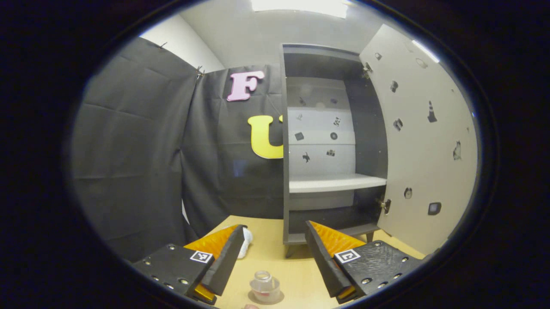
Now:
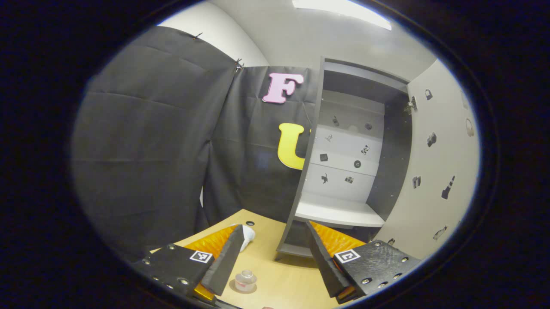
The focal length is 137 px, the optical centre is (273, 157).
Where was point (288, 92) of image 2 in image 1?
[252, 88]
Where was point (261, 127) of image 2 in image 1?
[229, 125]
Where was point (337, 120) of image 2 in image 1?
[303, 100]
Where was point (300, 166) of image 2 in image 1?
[280, 154]
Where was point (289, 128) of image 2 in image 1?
[258, 121]
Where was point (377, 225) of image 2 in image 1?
[380, 183]
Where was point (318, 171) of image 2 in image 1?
[298, 151]
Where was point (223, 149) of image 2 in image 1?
[195, 155]
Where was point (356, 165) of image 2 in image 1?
[333, 136]
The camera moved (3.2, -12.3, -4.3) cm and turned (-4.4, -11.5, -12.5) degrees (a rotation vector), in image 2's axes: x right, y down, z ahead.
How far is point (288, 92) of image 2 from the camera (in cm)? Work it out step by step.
Match in image 1: (252, 88)
Lens distortion: too large to triangulate
Depth by eye ≈ 95.2 cm
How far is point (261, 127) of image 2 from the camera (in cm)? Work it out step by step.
Match in image 1: (229, 125)
Lens distortion: too large to triangulate
Depth by eye ≈ 98.4 cm
